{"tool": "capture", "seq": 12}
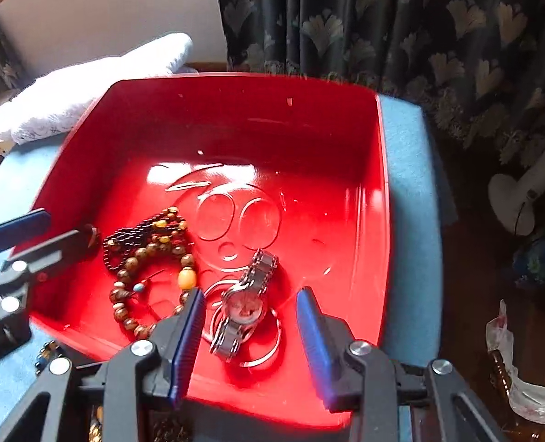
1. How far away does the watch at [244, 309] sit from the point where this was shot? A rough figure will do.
~181 mm
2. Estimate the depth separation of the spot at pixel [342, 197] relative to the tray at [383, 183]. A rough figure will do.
~72 mm
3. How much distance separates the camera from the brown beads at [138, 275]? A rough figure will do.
~204 mm
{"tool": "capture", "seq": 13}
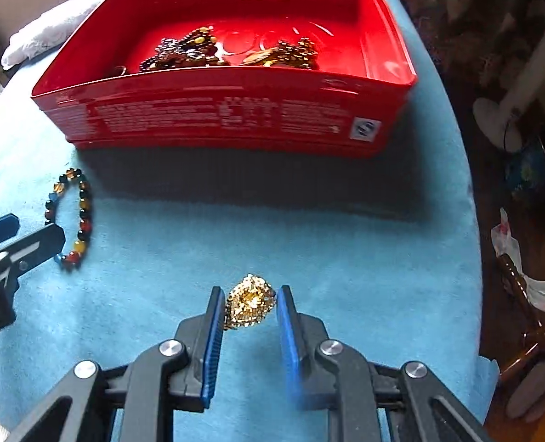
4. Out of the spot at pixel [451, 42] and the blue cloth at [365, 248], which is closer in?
the blue cloth at [365, 248]
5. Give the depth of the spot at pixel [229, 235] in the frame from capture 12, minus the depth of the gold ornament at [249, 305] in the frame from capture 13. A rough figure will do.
103 mm
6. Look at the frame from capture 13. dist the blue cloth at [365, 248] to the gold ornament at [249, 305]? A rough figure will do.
~77 mm
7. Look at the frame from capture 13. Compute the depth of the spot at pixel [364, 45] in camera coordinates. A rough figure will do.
~219 mm
